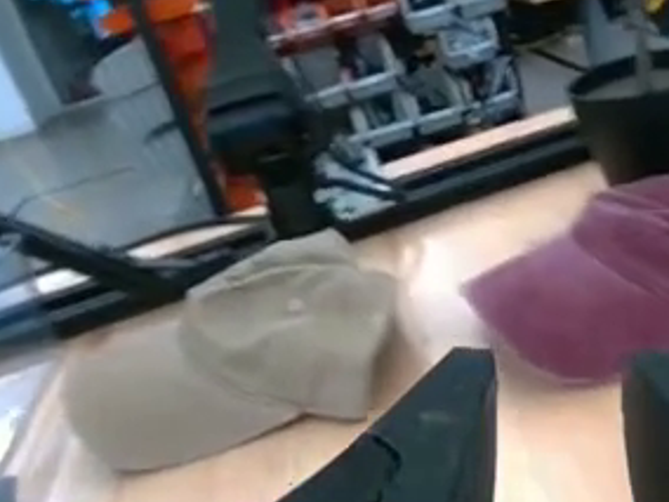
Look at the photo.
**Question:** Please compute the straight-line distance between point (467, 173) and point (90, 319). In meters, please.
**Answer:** 0.338 m

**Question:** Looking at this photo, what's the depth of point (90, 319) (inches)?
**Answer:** 26.5 in

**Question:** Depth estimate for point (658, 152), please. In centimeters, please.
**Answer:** 50.3 cm

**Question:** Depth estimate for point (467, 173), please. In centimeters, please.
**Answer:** 67.9 cm

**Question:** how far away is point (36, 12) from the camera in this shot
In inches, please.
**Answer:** 199.1 in

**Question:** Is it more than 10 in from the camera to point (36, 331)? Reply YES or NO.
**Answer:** YES

